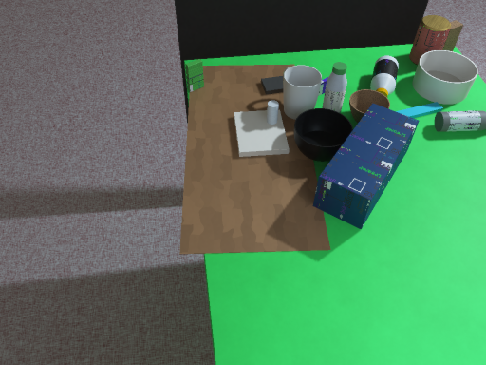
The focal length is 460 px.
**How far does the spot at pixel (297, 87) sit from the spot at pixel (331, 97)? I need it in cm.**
8.8 cm.

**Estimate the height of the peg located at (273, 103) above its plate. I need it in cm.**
4.9 cm.

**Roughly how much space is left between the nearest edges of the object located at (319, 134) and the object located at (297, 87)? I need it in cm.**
2.5 cm.

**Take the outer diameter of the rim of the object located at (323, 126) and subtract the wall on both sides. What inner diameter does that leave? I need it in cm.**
11.7 cm.

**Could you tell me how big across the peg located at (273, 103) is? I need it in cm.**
2.4 cm.

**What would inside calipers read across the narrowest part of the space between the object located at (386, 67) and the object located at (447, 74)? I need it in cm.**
4.3 cm.

